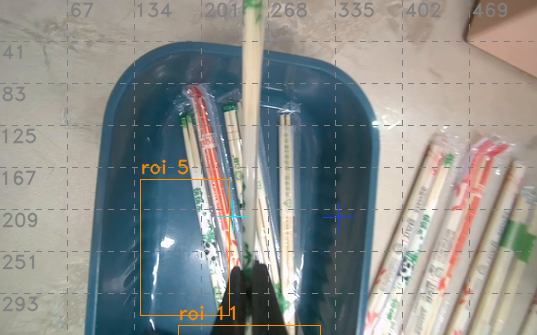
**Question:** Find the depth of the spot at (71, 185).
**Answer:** 16.6 centimetres

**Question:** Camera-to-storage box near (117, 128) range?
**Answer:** 11.9 centimetres

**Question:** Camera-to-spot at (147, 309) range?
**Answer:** 18.2 centimetres

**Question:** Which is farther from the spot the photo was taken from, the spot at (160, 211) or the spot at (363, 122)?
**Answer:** the spot at (160, 211)

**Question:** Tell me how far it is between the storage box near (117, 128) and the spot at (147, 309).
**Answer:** 14.9 centimetres

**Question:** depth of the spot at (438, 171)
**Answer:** 22.3 centimetres

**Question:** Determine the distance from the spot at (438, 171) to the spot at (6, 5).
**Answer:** 39.8 centimetres

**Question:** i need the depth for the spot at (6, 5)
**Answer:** 14.8 centimetres

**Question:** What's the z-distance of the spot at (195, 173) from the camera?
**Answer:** 18.1 centimetres

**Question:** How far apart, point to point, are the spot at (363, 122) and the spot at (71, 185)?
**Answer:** 22.6 centimetres

